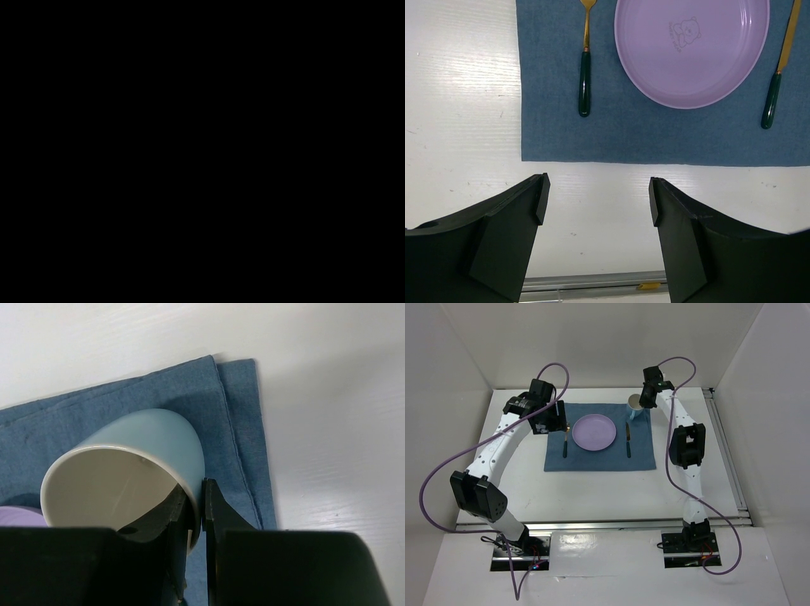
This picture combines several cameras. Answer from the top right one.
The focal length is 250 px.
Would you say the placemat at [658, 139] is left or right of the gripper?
right
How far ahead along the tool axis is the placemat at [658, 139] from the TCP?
around 166 mm
